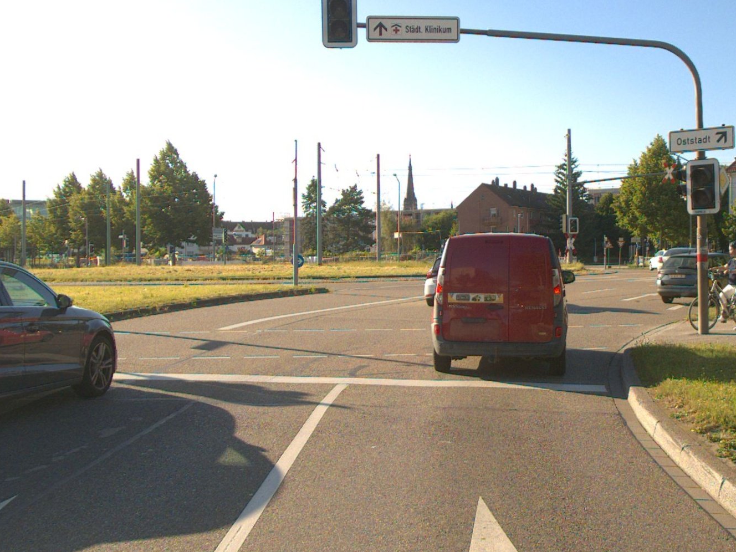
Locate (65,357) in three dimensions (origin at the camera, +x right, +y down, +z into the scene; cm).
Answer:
(-291, 74, 893)

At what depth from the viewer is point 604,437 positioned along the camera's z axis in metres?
7.46

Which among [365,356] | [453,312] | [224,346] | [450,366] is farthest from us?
[224,346]

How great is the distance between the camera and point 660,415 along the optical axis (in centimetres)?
778

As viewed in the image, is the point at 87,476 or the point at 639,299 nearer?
the point at 87,476

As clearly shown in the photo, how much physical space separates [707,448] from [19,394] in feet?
19.0

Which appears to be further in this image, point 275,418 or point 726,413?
point 275,418

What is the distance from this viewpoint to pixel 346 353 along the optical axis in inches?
531

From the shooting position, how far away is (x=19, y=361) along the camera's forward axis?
8.08 meters

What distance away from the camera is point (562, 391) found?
10085 mm

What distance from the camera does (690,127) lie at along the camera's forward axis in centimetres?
1652

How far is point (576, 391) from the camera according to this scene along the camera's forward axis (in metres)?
9.95

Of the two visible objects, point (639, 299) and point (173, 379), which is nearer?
point (173, 379)

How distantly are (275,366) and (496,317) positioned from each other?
9.93 ft

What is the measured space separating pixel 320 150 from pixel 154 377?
5398cm

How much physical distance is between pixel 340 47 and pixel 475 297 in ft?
24.1

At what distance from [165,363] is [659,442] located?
7.14 meters

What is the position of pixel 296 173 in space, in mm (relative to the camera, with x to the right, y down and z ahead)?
(-2421, -3317, 30712)

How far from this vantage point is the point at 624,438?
7472 mm

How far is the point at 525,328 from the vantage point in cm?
1072

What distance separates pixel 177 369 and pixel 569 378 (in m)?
4.96

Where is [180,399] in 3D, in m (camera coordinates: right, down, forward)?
(-1.90, 1.21, 9.37)

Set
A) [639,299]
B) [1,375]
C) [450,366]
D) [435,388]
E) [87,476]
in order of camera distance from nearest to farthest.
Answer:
1. [87,476]
2. [1,375]
3. [435,388]
4. [450,366]
5. [639,299]
